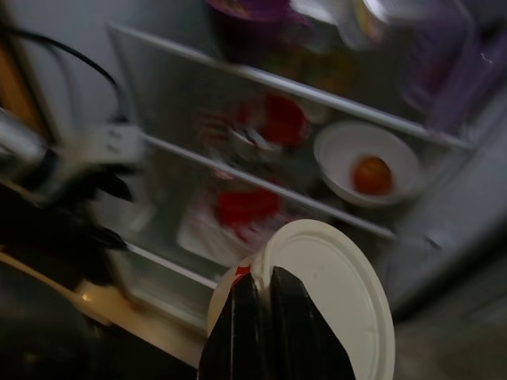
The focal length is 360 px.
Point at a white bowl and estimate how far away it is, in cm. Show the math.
Pixel: (391, 150)
Edge pixels: (318, 164), (418, 164)
Span in pixels = 418 − 318 = 100 px
Physical span ≈ 14.5 cm
Depth = focal length × physical span / span in pixels = 360 × 14.5 / 100 = 52.2 cm
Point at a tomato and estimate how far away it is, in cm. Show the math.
Pixel: (372, 177)
Edge pixels: (352, 176), (392, 176)
Span in pixels = 392 − 352 = 40 px
Physical span ≈ 5.5 cm
Depth = focal length × physical span / span in pixels = 360 × 5.5 / 40 = 49.5 cm
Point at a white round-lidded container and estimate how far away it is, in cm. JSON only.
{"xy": [340, 280], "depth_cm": 15.2}
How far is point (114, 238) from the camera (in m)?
0.52
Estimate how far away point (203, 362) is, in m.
0.07
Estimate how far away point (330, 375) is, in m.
0.07
